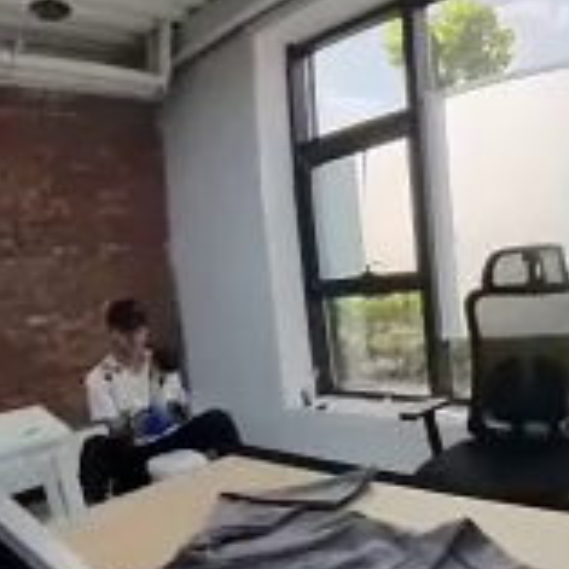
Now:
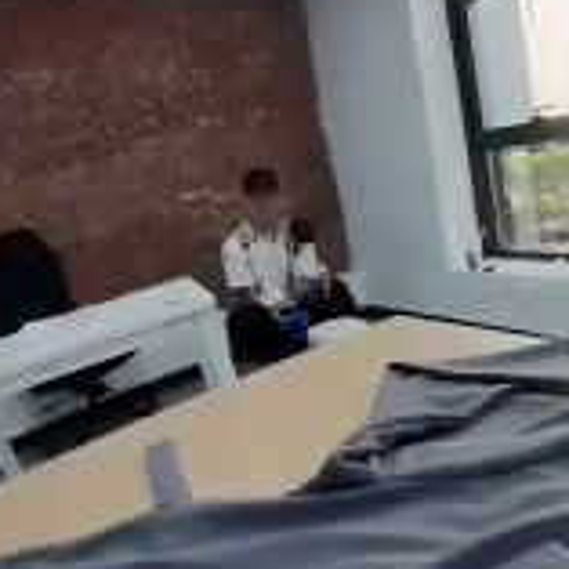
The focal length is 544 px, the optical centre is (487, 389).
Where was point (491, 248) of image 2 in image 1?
[324, 387]
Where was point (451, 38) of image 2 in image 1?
[296, 195]
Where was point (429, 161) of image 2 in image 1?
[271, 305]
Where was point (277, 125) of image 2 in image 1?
[127, 260]
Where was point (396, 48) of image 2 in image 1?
[246, 201]
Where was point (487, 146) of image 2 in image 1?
[323, 295]
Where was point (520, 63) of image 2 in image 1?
[354, 224]
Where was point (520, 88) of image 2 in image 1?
[353, 246]
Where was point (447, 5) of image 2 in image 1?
[294, 166]
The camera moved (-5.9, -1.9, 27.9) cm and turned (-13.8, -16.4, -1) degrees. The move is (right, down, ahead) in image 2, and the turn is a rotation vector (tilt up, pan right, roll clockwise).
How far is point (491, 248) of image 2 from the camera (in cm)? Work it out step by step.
Match in image 1: (324, 387)
Lens distortion: small
Corrected for the turn = (324, 387) rotated by (13.8, 16.4, 1) degrees = (484, 254)
Parallax in x = 484 − 491 = -7 px, too small to triangulate
Depth by eye ≈ 309.4 cm
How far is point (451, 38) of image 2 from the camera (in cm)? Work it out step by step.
Match in image 1: (296, 195)
Lens distortion: too large to triangulate
Depth by eye ≈ 262.8 cm
